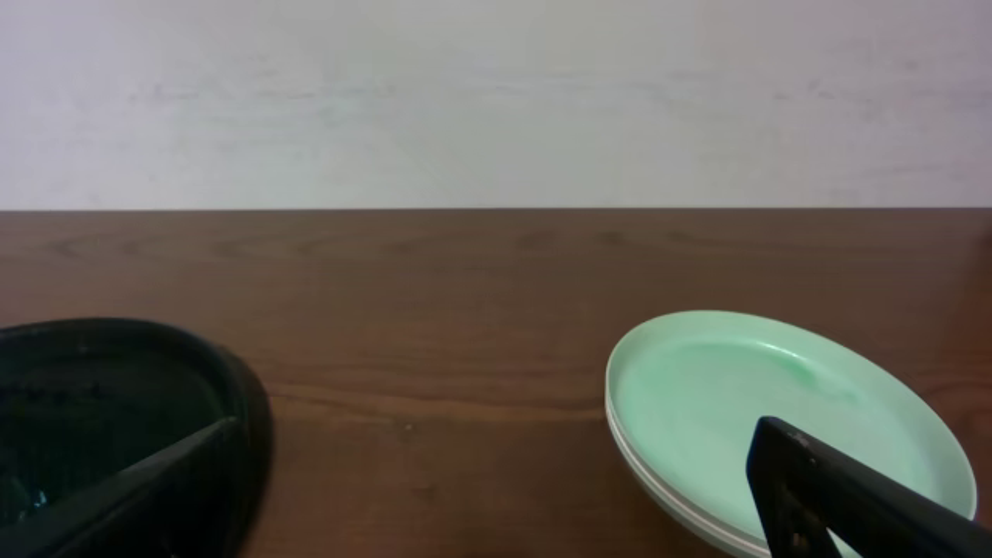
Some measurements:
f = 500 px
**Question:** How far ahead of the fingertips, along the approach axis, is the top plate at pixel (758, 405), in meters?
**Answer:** around 0.187m

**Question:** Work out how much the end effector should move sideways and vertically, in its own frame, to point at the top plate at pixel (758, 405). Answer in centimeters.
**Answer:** right 17.0cm and down 13.7cm

